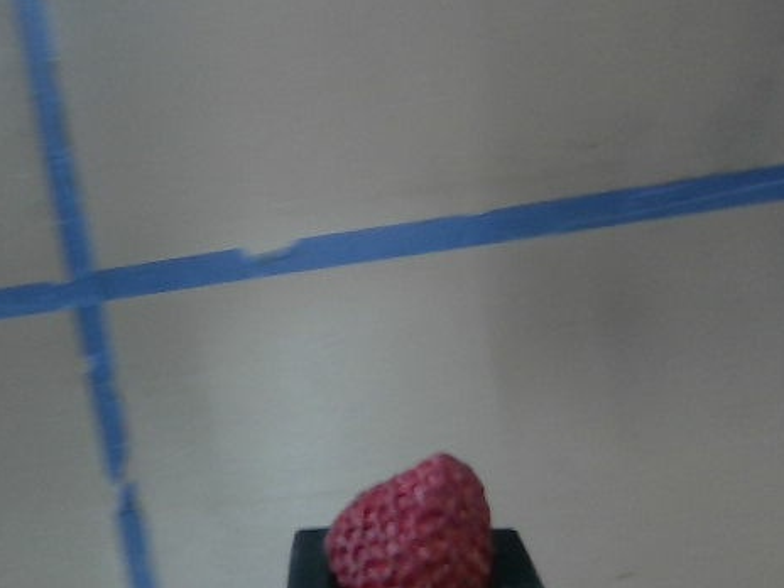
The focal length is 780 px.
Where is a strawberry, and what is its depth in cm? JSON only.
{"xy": [409, 543], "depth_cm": 13.8}
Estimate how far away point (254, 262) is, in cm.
24.0
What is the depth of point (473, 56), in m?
0.225
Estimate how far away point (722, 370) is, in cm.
22.3
